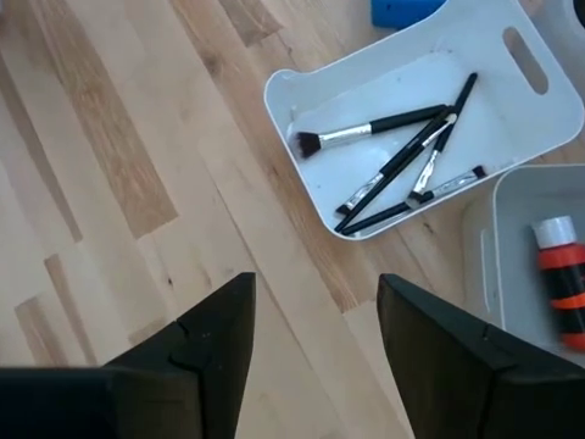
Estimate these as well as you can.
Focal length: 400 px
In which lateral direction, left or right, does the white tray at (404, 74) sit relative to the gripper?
right

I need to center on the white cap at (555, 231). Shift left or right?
right

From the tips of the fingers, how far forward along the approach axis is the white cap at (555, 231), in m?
0.188

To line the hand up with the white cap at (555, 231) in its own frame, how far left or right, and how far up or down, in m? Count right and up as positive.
[0.203, -0.058]

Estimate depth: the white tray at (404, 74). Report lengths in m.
0.360

